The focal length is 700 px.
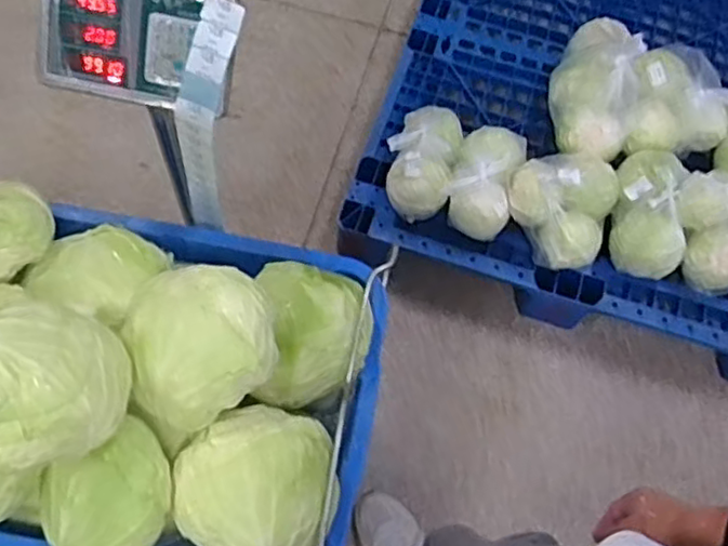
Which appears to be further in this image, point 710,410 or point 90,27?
point 710,410

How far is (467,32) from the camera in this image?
1680mm

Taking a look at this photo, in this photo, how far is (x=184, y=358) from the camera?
0.809 metres

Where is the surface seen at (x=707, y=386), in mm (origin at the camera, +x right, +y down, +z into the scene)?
(721, 238, 1475)

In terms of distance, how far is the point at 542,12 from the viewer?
5.870 ft

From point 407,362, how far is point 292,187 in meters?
0.499

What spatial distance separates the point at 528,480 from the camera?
1.383 meters

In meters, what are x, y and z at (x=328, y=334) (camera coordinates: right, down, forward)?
(-0.046, 0.081, 0.923)

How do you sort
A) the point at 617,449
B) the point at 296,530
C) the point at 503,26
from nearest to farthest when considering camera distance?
1. the point at 296,530
2. the point at 617,449
3. the point at 503,26

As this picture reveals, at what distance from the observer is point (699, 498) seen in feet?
4.543

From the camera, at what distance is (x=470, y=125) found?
1631mm

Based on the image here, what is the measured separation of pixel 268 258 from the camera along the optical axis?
3.372 feet

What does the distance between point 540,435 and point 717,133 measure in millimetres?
726

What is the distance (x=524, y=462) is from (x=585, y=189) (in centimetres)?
54.9

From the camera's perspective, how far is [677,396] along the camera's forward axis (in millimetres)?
1471

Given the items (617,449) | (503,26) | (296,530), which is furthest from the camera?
(503,26)

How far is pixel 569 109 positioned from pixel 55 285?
104.7cm

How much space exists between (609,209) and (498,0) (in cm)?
68.0

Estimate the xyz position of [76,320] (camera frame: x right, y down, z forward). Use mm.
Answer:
(-323, 53, 791)

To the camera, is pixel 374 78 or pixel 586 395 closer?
pixel 586 395

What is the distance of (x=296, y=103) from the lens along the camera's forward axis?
1.751m

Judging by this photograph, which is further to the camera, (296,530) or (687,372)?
(687,372)

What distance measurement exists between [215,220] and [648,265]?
2.684 feet
